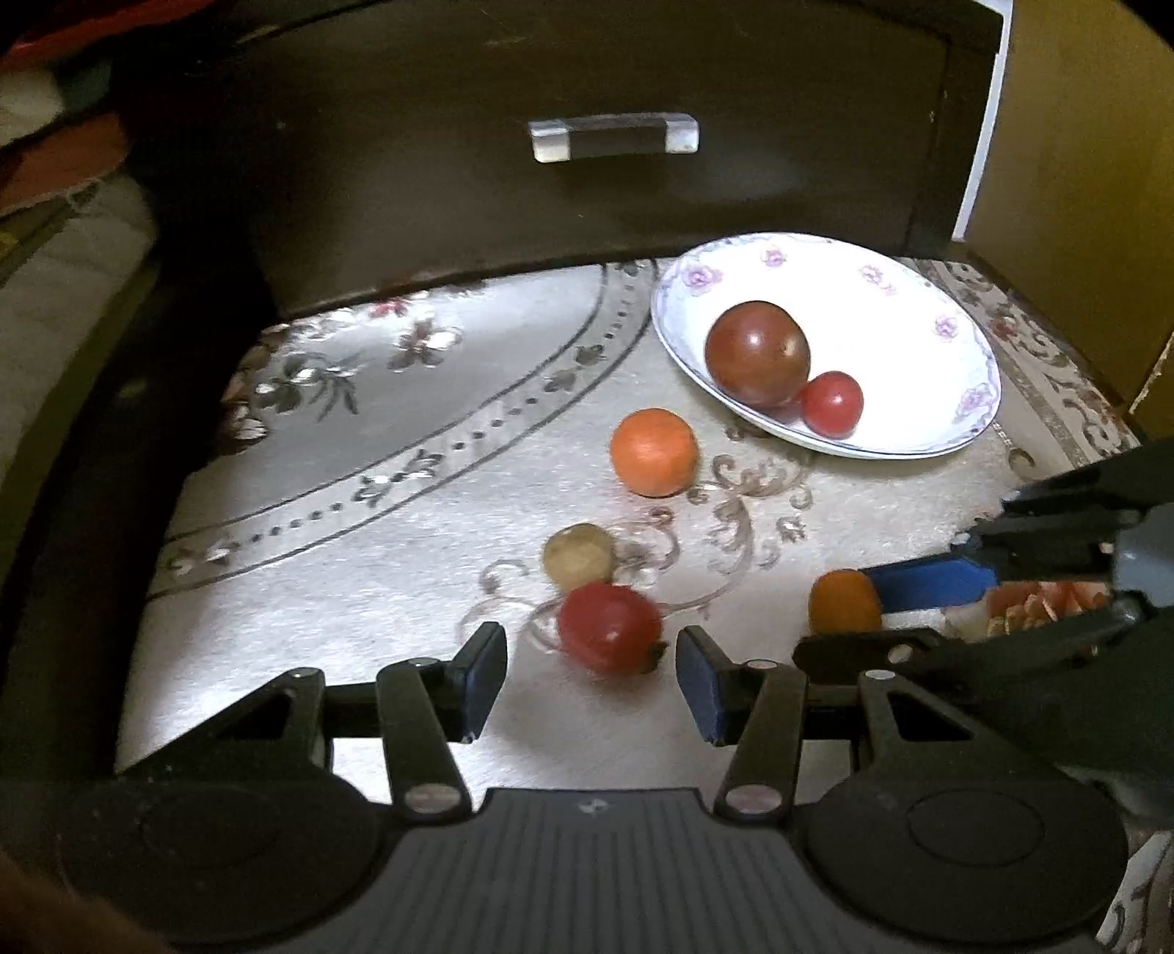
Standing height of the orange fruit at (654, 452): 26 millimetres
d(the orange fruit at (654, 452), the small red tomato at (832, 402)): 80 millimetres
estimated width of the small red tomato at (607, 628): 32 millimetres
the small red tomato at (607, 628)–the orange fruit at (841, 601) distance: 73 millimetres
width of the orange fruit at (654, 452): 33 millimetres
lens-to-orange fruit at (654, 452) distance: 202 millimetres
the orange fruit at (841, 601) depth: 155 millimetres
